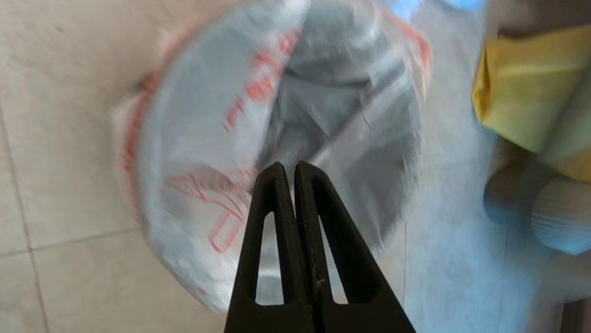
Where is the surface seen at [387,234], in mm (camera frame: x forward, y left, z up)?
(387, -81, -61)

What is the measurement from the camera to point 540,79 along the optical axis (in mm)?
741

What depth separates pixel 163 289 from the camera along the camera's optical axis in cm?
57.7

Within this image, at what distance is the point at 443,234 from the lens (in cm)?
86.1

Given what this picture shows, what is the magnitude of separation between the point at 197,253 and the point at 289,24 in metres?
0.17

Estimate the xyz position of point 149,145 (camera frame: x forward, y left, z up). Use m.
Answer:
(0.264, 0.094, 0.013)

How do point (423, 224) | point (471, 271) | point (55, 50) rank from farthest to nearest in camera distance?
point (471, 271)
point (423, 224)
point (55, 50)

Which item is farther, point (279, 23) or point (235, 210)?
point (235, 210)

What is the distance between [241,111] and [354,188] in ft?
0.47

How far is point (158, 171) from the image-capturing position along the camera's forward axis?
0.910ft

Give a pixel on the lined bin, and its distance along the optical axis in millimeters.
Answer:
[340, 33], 335 millimeters

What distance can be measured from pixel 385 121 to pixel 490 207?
0.61 metres

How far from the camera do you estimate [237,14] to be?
11.02 inches

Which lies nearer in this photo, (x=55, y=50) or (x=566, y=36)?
(x=55, y=50)

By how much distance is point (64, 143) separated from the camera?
489 millimetres

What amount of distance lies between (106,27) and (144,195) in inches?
12.61

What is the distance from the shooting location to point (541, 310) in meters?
1.10

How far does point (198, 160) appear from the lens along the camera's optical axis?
0.33 m
